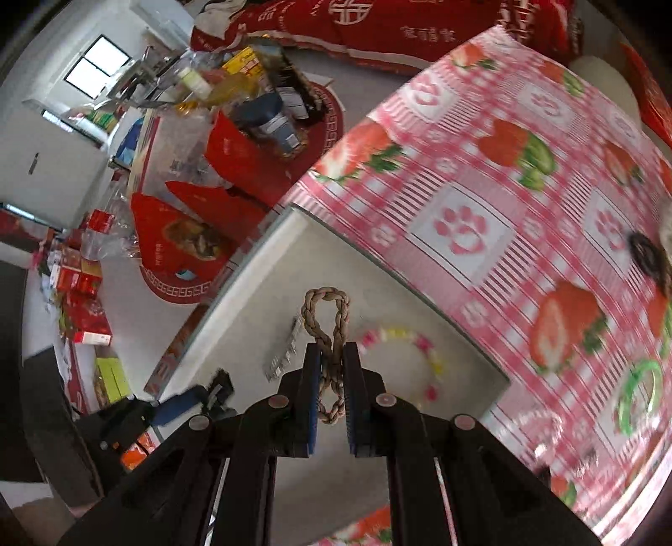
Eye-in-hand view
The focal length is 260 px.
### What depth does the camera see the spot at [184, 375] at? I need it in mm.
232 millimetres.

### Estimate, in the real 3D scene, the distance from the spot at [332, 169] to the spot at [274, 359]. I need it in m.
0.180 metres.

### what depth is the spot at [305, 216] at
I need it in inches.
8.2 inches.

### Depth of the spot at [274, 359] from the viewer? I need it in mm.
213 millimetres.

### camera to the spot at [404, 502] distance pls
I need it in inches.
1.6 inches.

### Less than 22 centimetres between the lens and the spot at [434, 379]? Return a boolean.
True

